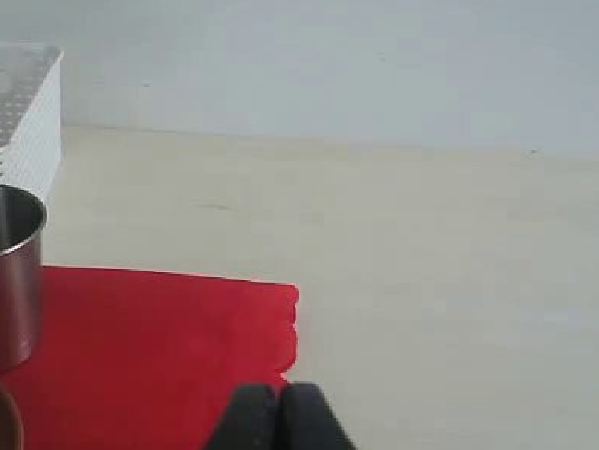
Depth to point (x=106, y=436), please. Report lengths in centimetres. Approximately 35.5 centimetres
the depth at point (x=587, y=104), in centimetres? Approximately 67.2 centimetres
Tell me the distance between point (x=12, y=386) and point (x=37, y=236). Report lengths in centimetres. Approximately 7.8 centimetres
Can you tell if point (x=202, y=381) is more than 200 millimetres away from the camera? Yes
